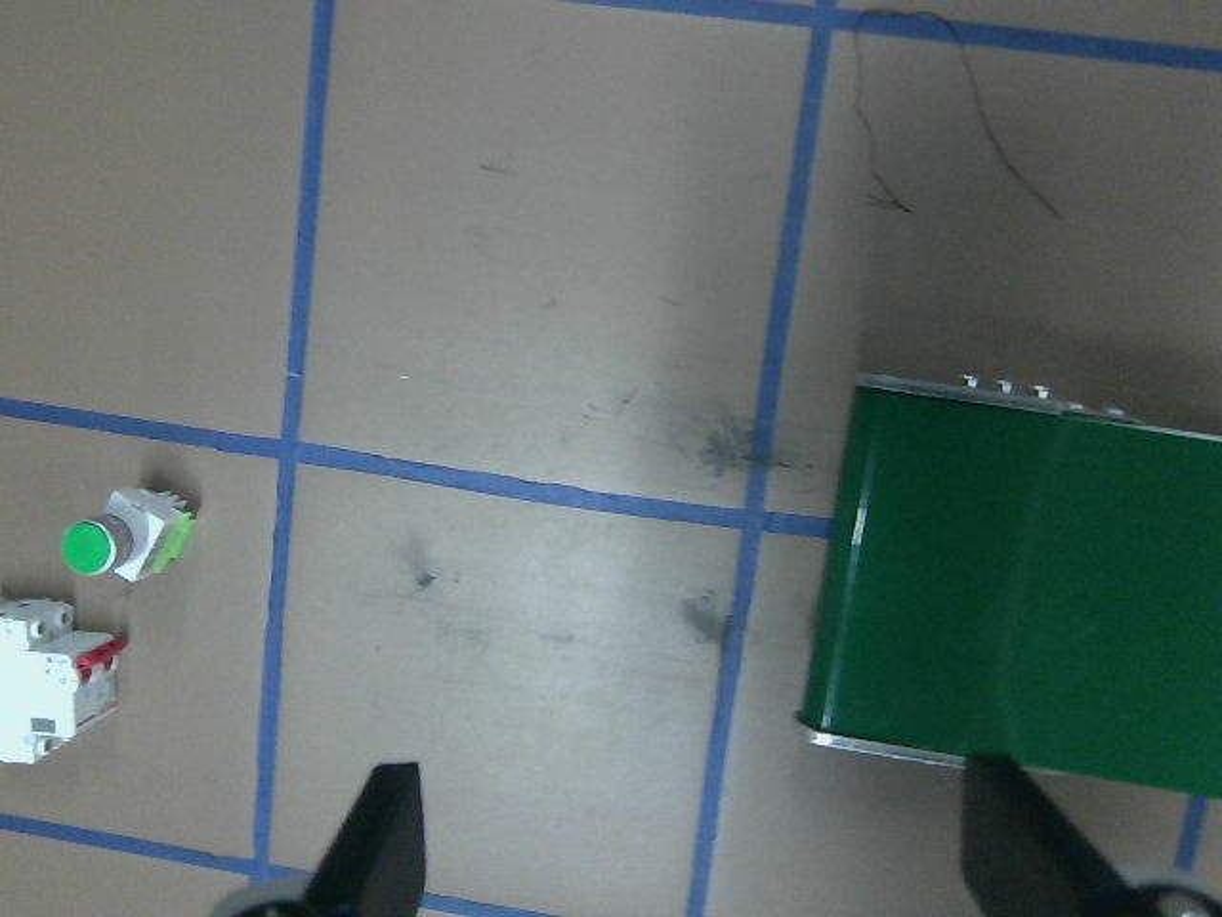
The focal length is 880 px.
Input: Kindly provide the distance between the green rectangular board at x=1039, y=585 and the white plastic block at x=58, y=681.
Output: ~47.5 cm
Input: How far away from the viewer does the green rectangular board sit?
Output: ~36.9 cm
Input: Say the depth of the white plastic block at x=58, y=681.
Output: ~45.0 cm
